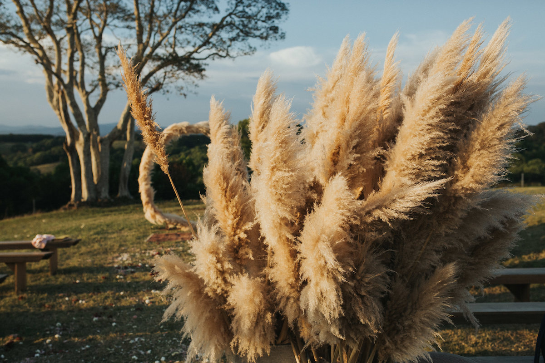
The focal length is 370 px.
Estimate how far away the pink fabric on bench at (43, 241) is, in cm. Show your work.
Endpoints: (32, 238), (54, 238)
Real size ≈ 32.6 cm
Apparent size = 54 - 32 = 22 px
Depth = focal length × real size / apparent size = 370 × 32.6 / 22 = 548.3 cm
